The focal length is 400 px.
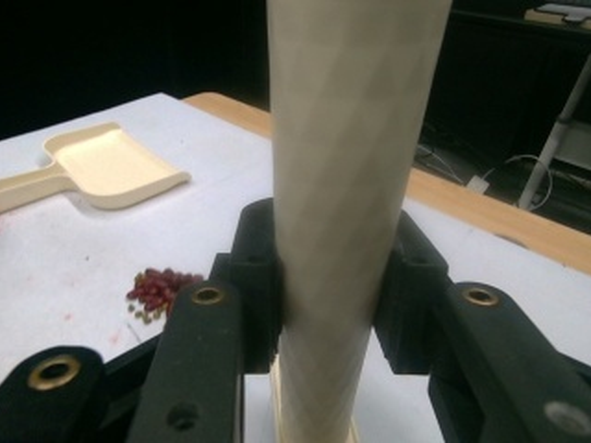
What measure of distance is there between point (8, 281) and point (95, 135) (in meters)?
0.255

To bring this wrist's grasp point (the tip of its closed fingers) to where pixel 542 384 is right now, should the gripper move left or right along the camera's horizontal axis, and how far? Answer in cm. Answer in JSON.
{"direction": "right", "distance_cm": 2.5}

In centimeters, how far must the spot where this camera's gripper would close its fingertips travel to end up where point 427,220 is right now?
31.3

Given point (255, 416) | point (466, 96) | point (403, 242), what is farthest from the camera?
point (466, 96)

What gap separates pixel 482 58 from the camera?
160.6 centimetres

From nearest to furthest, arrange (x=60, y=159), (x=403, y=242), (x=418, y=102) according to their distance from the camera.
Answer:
(x=418, y=102) → (x=403, y=242) → (x=60, y=159)

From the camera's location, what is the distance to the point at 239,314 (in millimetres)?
66

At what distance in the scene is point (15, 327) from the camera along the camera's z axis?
277 millimetres

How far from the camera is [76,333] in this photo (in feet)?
0.903

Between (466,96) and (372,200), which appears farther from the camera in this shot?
(466,96)

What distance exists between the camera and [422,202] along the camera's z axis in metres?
0.455

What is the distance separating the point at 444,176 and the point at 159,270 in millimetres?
1713

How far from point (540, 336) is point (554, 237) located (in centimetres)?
42.3

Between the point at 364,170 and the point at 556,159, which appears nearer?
the point at 364,170

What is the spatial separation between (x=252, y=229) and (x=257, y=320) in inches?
0.81

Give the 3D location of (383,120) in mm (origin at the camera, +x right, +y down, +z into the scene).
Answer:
(13, -15, 60)

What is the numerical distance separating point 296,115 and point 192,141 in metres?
0.480

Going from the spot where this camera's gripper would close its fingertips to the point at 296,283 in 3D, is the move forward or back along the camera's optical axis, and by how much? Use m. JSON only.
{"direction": "back", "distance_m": 0.032}

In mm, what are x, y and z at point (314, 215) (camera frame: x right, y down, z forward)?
(3, -1, 70)

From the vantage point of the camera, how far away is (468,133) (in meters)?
1.785

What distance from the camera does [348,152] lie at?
0.063m

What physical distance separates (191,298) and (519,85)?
68.80 inches

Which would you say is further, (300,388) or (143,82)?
(143,82)

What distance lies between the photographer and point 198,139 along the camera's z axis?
523mm

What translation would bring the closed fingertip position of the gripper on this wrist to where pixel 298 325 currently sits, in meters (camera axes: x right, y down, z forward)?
(-0.006, 0.016, -0.026)

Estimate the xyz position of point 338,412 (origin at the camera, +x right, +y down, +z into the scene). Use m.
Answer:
(0.011, 0.049, 0.103)

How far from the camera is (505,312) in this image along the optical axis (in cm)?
6.7
